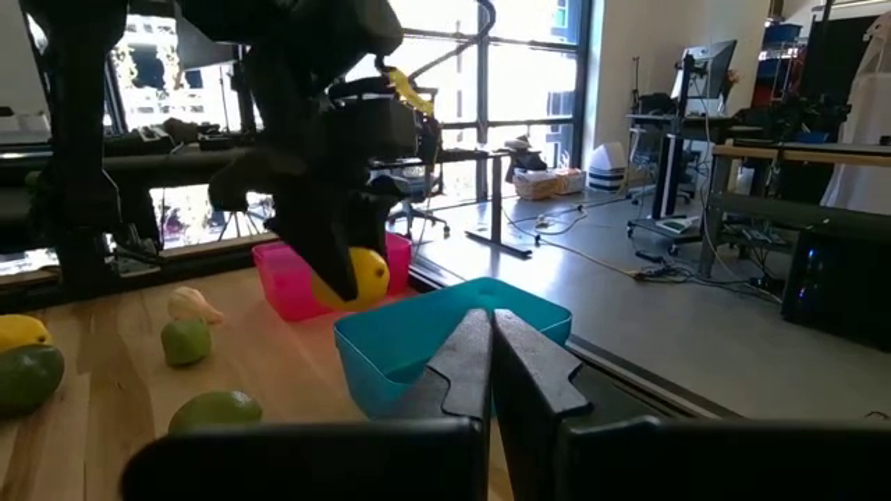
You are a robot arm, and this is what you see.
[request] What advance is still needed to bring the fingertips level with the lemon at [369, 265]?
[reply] Something like 8.2 in.
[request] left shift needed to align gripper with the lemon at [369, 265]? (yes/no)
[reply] yes
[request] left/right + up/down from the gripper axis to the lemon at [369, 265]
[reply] It's 2.9 in left and 2.7 in down in the gripper's frame.
